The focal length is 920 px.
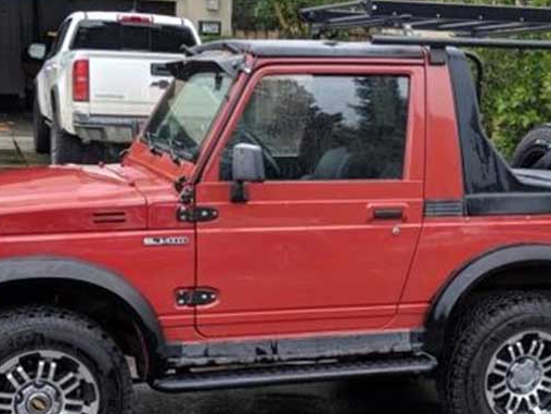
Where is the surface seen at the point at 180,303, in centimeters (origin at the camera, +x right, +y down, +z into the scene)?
(-43, 44, 418)

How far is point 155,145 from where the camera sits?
16.0 ft

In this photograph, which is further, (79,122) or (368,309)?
(79,122)

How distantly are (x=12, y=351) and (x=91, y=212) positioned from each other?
0.69 meters

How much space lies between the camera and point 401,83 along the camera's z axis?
444 cm

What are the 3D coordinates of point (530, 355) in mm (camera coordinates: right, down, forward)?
(1290, 751, 4647)

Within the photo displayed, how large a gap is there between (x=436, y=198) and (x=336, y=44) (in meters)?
0.90

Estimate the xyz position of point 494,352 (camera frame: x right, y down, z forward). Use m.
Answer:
(1.08, 0.72, 4.54)

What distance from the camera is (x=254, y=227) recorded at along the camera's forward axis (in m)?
4.19

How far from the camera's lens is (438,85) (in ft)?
14.7

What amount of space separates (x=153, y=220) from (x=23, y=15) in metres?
18.7

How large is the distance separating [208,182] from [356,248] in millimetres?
776

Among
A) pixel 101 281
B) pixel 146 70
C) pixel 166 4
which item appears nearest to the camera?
pixel 101 281

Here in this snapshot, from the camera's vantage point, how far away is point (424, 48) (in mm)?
4487

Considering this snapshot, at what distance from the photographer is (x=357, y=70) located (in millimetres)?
4388

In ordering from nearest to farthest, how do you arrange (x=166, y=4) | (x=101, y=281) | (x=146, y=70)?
(x=101, y=281) < (x=146, y=70) < (x=166, y=4)

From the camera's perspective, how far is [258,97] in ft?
14.0

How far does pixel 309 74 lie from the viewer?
433 cm

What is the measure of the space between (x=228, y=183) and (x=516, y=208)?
1462 millimetres

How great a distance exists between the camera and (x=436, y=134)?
14.6 ft

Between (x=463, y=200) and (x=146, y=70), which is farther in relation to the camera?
(x=146, y=70)

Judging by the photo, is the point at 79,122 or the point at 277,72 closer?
the point at 277,72

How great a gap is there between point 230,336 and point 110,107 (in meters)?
5.98
